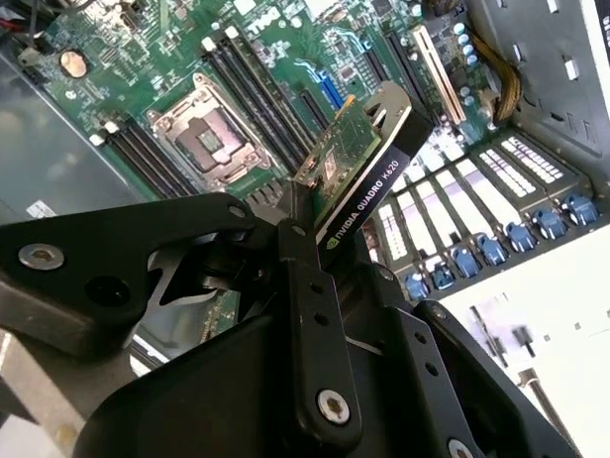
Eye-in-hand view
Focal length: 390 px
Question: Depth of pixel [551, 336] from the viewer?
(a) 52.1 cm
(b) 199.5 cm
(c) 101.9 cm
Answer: a

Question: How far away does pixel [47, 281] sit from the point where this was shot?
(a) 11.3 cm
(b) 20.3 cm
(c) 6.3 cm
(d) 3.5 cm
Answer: c

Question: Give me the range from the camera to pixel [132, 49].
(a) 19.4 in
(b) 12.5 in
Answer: b

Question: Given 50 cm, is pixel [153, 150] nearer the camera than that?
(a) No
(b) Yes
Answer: b

